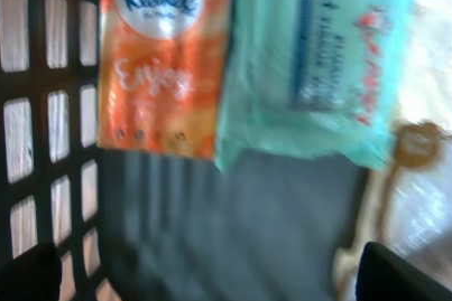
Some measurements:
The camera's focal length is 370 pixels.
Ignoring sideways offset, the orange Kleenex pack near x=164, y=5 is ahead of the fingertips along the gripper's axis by 8.2 cm.
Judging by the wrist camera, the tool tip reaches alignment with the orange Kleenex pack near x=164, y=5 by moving up.
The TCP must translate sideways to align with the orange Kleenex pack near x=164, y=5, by 1.1 cm left.
